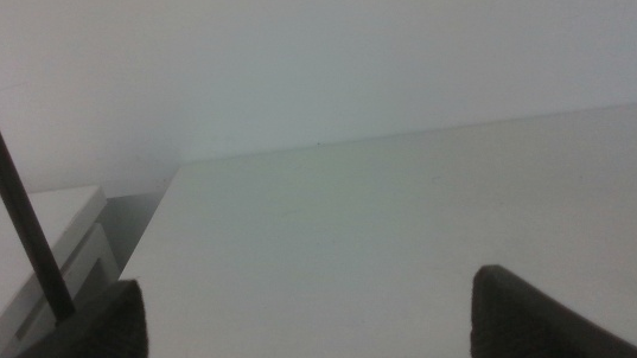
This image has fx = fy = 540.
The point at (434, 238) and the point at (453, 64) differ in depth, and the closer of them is the point at (434, 238).
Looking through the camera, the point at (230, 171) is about 65.2cm away.
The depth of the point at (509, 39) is 60.4cm.
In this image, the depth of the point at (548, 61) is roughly 61.4cm.
